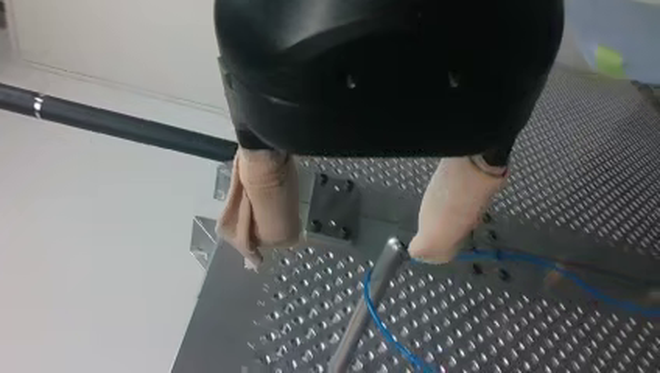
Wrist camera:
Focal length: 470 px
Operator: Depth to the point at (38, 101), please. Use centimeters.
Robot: Somewhere near 55.6 cm.
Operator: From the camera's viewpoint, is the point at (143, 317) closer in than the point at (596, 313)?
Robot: no
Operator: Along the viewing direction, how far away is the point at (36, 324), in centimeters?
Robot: Somewhere near 106.1 cm.
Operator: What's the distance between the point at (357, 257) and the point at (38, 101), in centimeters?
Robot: About 42.0 cm.
